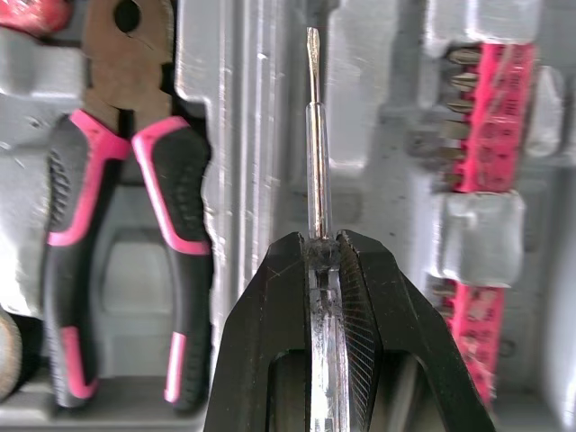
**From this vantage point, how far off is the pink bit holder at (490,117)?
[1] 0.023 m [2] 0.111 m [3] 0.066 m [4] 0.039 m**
2

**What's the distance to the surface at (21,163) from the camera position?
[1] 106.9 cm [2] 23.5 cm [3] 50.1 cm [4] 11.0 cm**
4

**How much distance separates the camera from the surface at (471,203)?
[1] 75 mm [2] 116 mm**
2

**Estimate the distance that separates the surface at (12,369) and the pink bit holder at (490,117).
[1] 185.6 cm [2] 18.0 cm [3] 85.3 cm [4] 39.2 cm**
2

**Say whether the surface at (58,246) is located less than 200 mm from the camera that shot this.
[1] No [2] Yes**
2

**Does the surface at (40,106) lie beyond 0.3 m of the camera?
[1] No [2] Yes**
1

